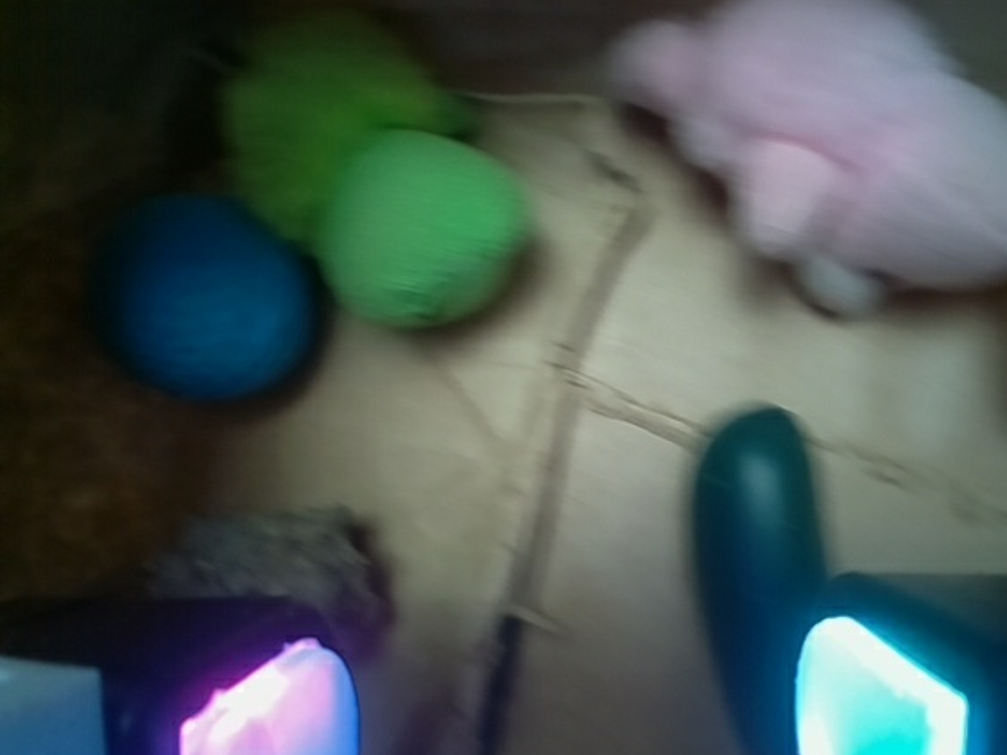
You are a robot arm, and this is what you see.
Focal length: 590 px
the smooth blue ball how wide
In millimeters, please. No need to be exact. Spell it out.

Forty millimetres

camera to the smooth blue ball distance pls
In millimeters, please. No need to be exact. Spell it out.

One hundred four millimetres

